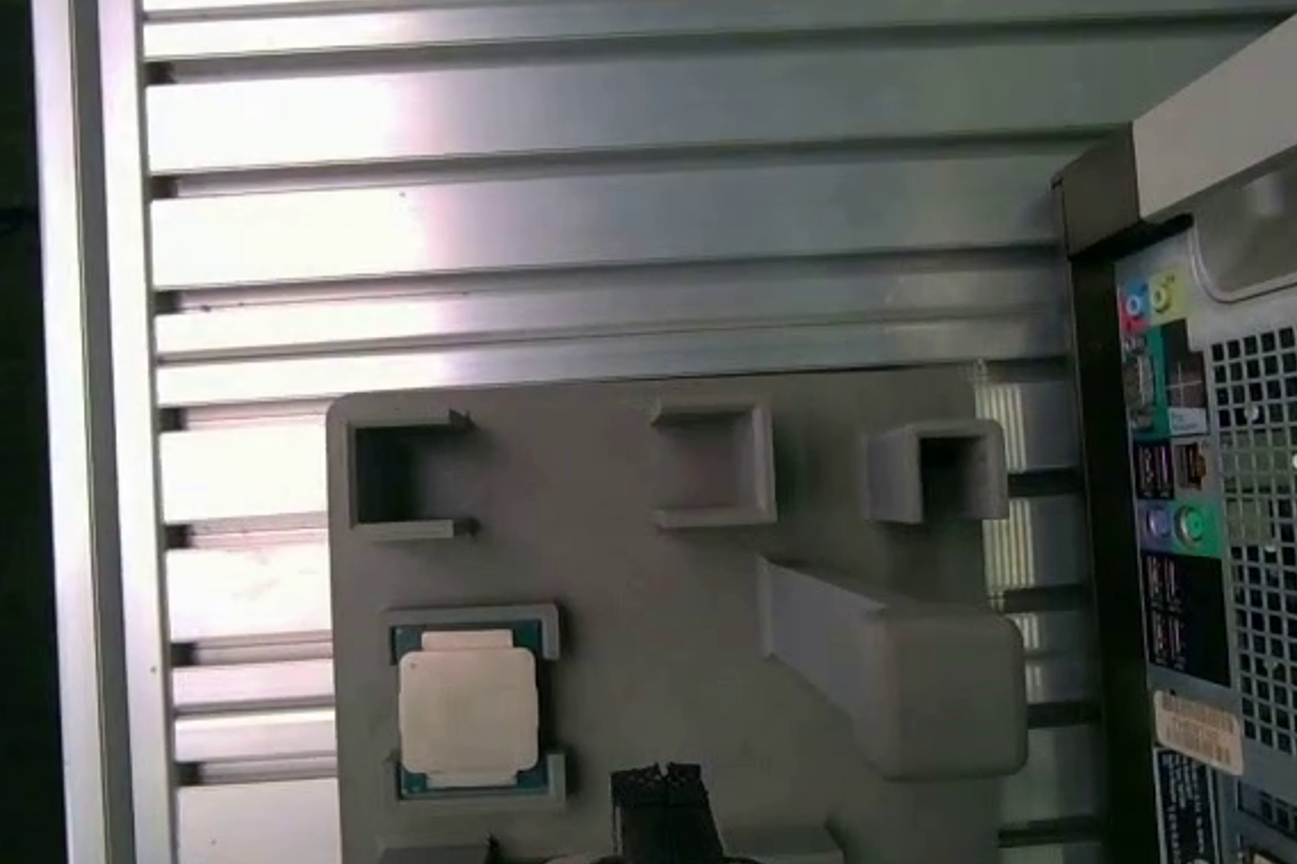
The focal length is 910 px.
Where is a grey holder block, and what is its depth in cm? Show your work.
Pixel: (924, 675)
Endpoints: (870, 763), (906, 600)
Apparent size = sqrt((906 - 870)^2 + (763 - 600)^2) = 167 px
True size: about 3.0 cm
Depth = focal length * true size / apparent size = 910 * 3.0 / 167 = 16.3 cm
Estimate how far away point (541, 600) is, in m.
0.299
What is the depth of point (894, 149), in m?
0.314
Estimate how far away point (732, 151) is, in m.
0.312
